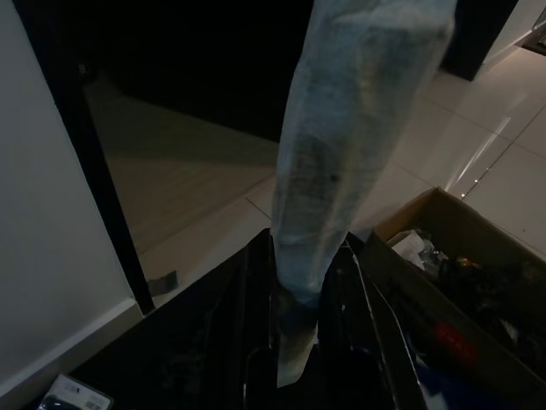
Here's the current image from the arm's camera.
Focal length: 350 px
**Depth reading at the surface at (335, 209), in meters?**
about 0.065 m

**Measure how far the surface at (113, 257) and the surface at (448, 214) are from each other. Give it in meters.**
about 0.805 m

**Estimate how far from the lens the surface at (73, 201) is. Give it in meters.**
about 0.528 m

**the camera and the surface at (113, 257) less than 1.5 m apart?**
yes

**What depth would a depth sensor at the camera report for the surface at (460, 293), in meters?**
about 0.760 m

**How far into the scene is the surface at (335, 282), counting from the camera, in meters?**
about 0.073 m

